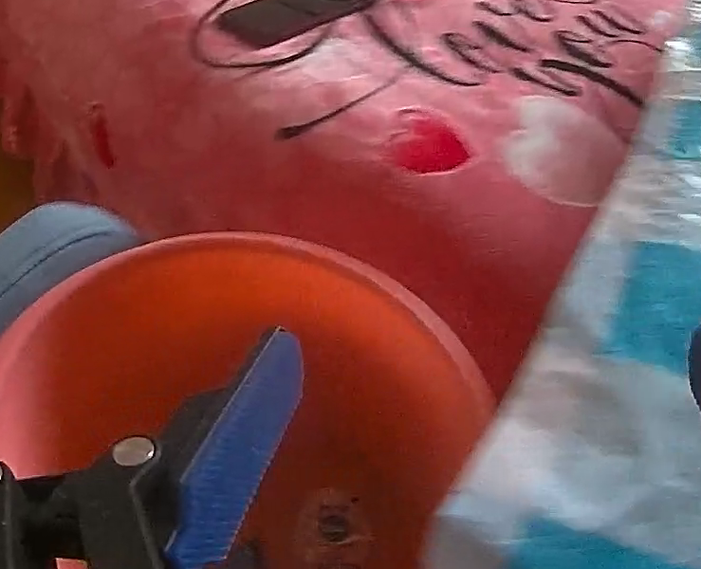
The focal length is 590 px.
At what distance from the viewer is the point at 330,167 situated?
33.4cm

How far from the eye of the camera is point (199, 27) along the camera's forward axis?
0.428m

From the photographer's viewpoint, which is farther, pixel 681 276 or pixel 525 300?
pixel 525 300

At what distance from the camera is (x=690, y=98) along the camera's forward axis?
9.90 inches

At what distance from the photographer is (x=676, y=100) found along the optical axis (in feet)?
0.839

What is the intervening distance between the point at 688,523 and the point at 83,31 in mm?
582

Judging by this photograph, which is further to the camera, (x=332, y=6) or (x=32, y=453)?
(x=332, y=6)

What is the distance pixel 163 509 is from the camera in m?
0.080

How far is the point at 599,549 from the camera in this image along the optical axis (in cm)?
12.6

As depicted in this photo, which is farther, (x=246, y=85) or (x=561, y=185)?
(x=246, y=85)

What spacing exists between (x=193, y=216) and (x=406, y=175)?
0.159 m

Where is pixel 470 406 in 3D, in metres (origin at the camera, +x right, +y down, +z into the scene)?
(0.046, 0.049, 0.227)

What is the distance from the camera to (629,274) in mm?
186

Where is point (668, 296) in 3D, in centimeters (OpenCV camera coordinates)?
(10.4, 0.7, 17.4)

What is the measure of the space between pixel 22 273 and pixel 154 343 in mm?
94

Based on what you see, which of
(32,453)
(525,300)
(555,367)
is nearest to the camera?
(555,367)

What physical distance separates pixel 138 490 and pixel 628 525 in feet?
0.379

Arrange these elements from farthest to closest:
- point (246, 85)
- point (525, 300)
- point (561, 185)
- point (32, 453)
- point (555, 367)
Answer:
1. point (246, 85)
2. point (561, 185)
3. point (525, 300)
4. point (32, 453)
5. point (555, 367)

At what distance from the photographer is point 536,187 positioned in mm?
319

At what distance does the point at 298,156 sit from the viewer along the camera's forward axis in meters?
0.345

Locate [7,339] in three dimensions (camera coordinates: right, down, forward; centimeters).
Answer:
(-15.6, 3.1, 22.9)

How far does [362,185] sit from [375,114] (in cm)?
5.9
